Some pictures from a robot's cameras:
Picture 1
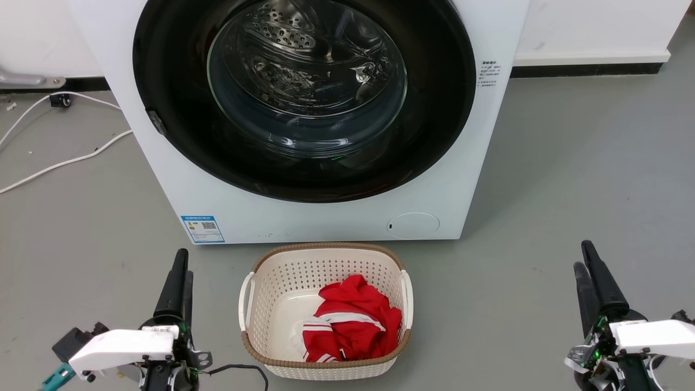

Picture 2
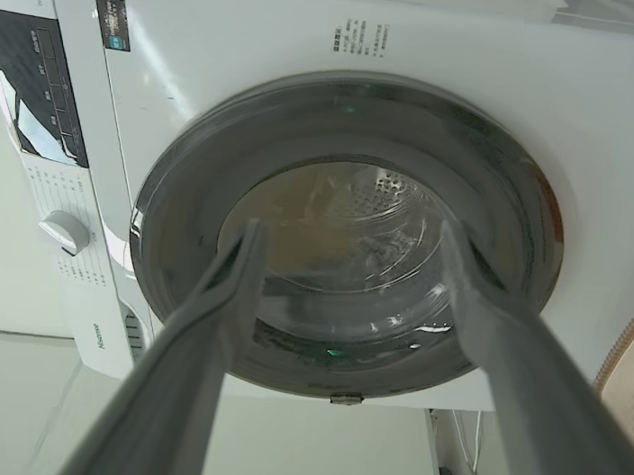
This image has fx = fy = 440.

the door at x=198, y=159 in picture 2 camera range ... 42 centimeters
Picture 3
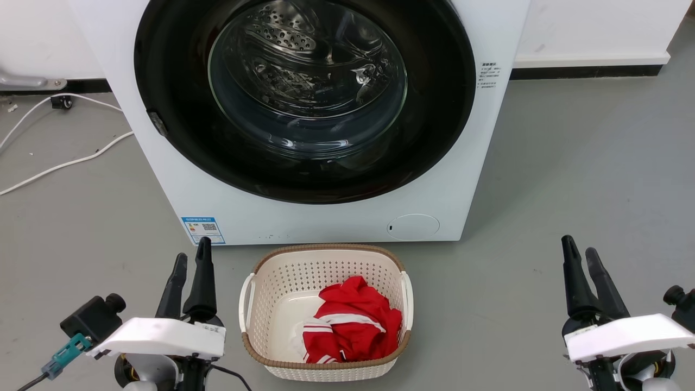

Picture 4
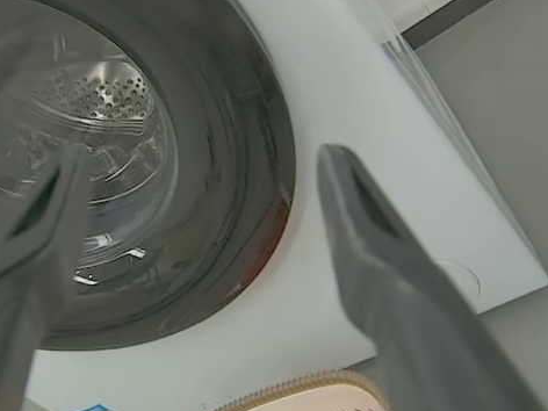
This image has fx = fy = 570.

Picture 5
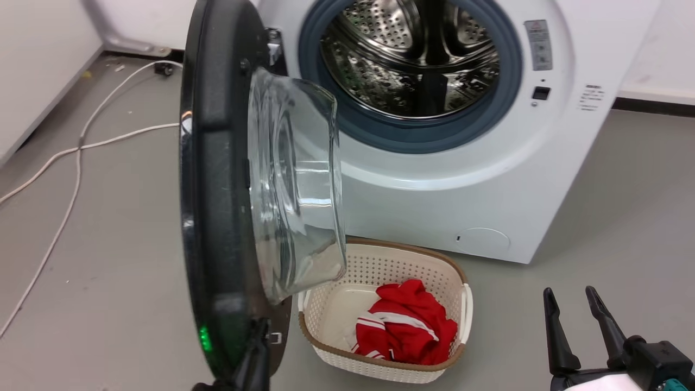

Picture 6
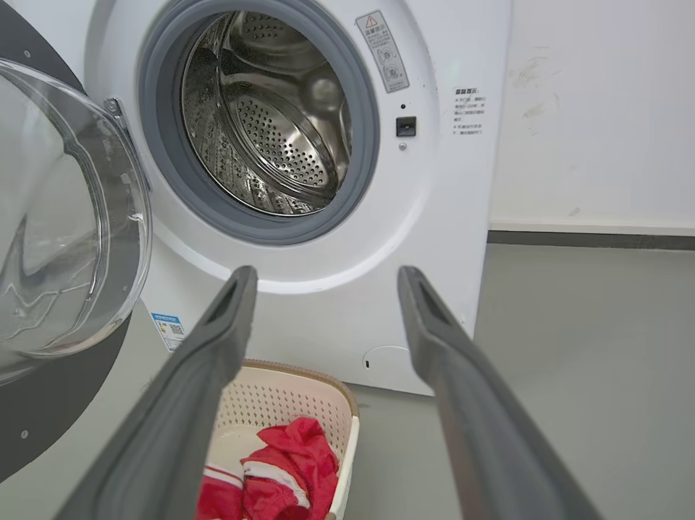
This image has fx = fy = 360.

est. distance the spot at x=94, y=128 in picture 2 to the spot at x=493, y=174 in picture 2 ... 40 centimeters
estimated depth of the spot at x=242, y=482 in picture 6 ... 46 centimeters
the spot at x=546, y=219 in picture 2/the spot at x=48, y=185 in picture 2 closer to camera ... The spot at x=546, y=219 in picture 2
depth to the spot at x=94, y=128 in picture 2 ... 45 centimeters
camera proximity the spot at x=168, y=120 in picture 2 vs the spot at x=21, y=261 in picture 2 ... The spot at x=168, y=120 in picture 2
